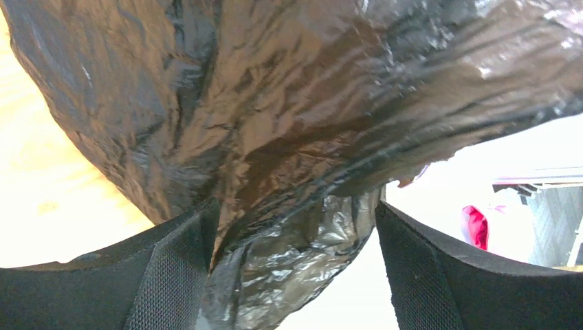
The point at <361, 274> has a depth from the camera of 50.4 centimetres.
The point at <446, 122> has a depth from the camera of 8.7 centimetres.
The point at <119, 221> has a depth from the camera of 31.0 centimetres.
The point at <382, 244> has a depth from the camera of 13.7 centimetres.
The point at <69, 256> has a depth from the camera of 28.4 centimetres.
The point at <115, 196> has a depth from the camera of 30.9 centimetres.
